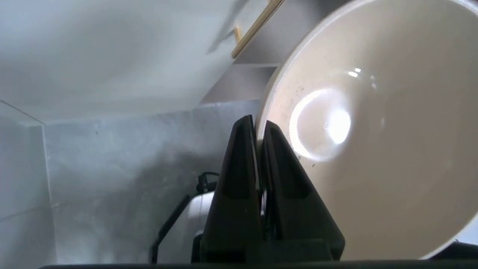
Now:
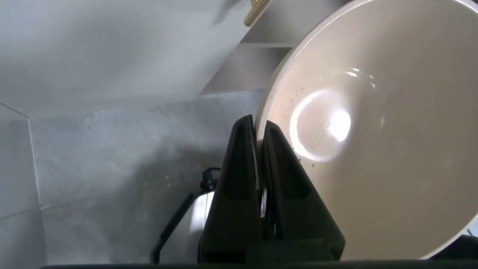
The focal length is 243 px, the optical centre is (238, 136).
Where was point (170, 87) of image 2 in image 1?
[171, 100]
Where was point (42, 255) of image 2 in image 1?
[51, 248]
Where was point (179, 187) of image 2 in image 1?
[177, 189]
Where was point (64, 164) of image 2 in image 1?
[73, 166]
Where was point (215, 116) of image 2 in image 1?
[212, 124]
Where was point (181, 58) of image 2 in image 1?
[180, 78]
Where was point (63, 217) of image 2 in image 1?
[71, 214]
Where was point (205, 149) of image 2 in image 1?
[202, 154]
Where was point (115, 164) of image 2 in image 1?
[119, 166]
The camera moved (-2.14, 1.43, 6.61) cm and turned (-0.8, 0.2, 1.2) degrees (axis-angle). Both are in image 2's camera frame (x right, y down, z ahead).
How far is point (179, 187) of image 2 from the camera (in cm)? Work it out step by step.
Same point in image 1: (177, 189)
Lens distortion: small
With the camera's turn undone = (177, 189) rotated by (0.8, -0.2, -1.2) degrees = (177, 187)
Parallax in x = 177 - 179 = -2 px, too small to triangulate
Depth by eye ≈ 79.3 cm
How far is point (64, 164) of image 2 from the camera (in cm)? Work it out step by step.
Same point in image 1: (73, 166)
Lens distortion: small
With the camera's turn undone = (73, 166) rotated by (0.8, -0.2, -1.2) degrees = (73, 166)
Parallax in x = 73 - 64 = 9 px, too small to triangulate
Depth by eye ≈ 67.3 cm
